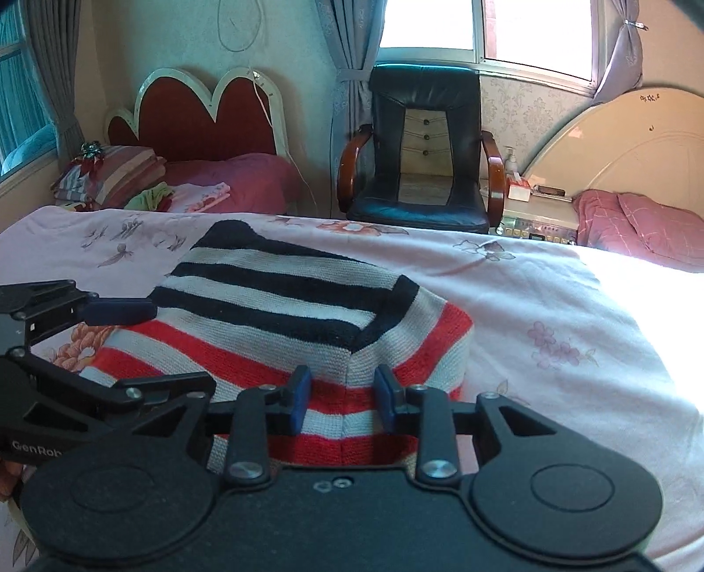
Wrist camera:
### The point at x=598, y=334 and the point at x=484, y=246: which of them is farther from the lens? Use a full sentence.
Of the point at x=598, y=334 and the point at x=484, y=246, the more remote from the camera is the point at x=484, y=246.

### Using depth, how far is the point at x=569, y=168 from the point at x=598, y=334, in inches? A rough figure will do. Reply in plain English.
Straight-line distance, the point at x=569, y=168 to the point at x=598, y=334: 54 inches.

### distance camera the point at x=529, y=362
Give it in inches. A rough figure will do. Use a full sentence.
The image puts the point at x=529, y=362 at a depth of 8 inches.

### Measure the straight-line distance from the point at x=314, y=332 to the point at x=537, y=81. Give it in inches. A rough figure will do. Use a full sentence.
The real-world distance between the point at x=314, y=332 and the point at x=537, y=81 is approximately 60 inches.

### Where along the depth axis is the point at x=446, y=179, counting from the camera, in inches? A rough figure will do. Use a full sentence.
The estimated depth of the point at x=446, y=179 from the camera is 49 inches.

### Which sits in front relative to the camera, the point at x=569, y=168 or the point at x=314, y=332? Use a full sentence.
From the camera's viewpoint, the closer of the point at x=569, y=168 and the point at x=314, y=332 is the point at x=314, y=332.

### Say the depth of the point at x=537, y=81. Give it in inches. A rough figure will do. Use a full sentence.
The scene depth at the point at x=537, y=81 is 39 inches.

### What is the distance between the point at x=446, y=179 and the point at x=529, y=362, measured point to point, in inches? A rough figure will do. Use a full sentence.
The point at x=446, y=179 and the point at x=529, y=362 are 47 inches apart.

